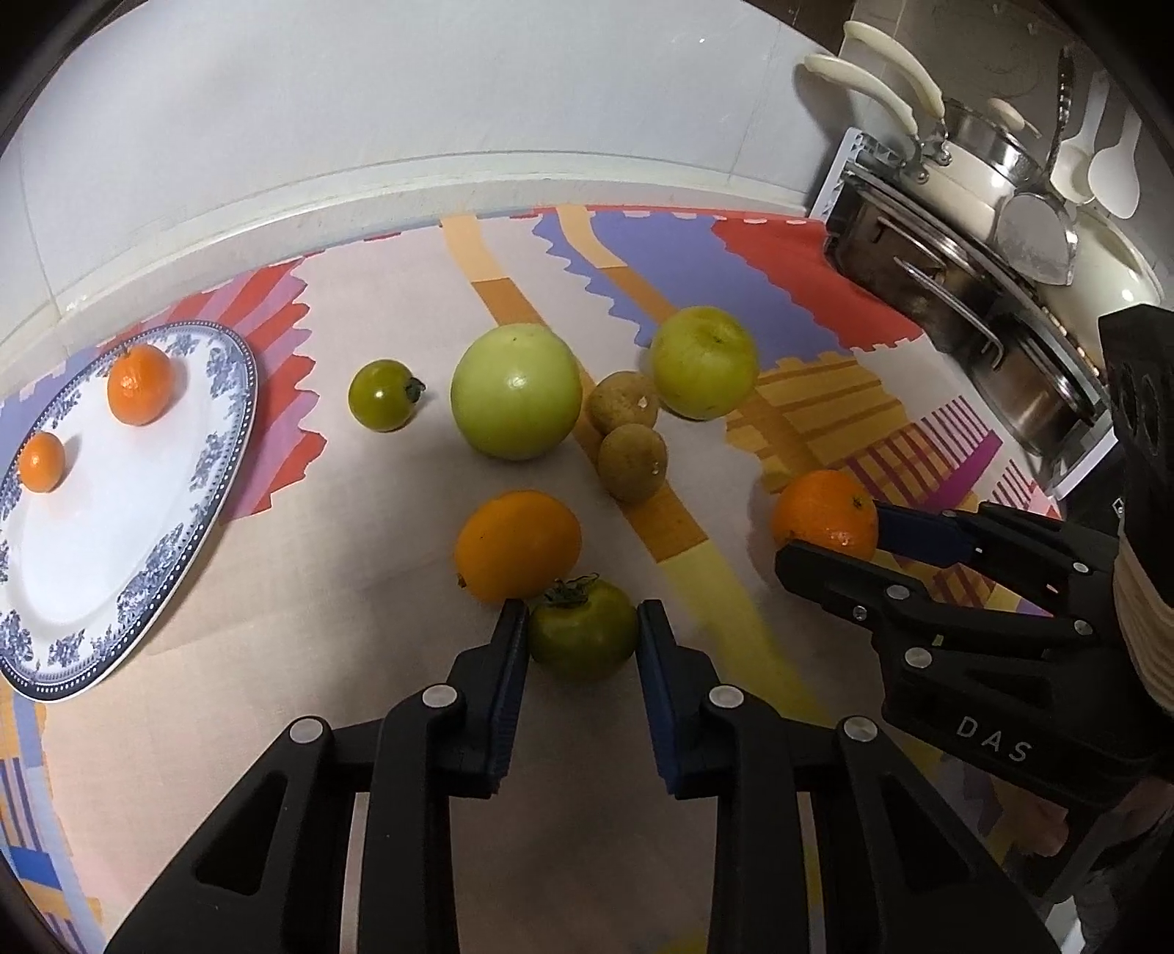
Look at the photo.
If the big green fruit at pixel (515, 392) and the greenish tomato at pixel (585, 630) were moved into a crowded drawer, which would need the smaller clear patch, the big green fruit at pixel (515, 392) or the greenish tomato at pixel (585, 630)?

the greenish tomato

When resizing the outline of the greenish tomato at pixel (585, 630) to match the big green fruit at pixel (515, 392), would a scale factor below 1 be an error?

yes

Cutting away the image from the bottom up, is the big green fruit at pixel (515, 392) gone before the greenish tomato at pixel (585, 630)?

no

